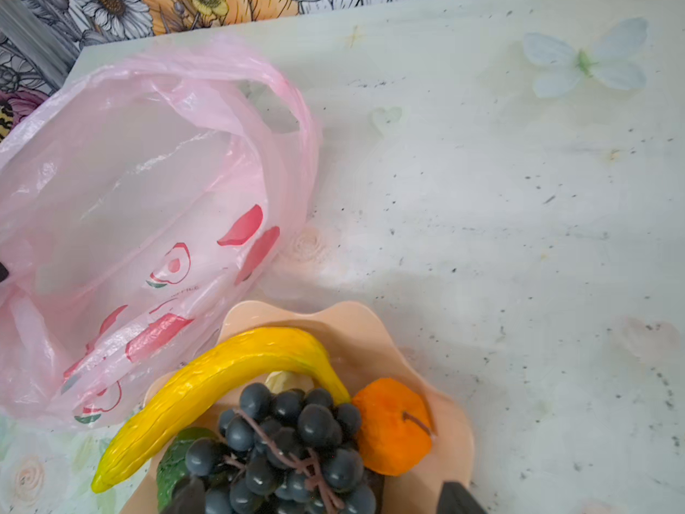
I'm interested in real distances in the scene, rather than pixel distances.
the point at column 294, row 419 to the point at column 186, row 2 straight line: 59 cm.
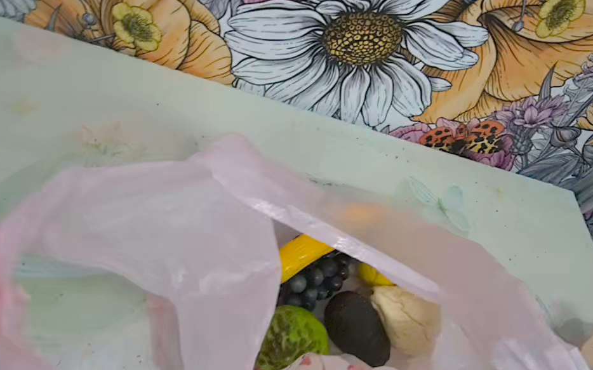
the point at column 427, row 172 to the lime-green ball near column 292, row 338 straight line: 37 cm.
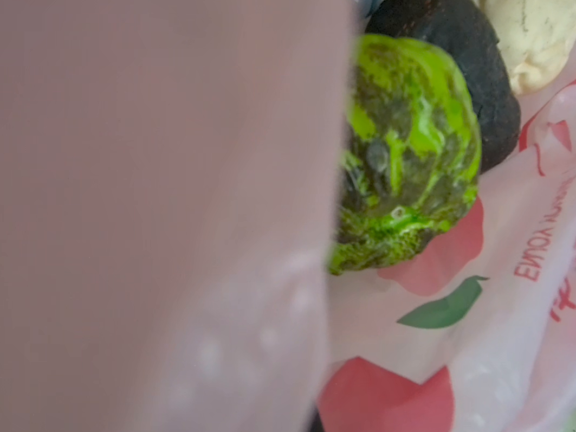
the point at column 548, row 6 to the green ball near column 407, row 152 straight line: 10 cm.
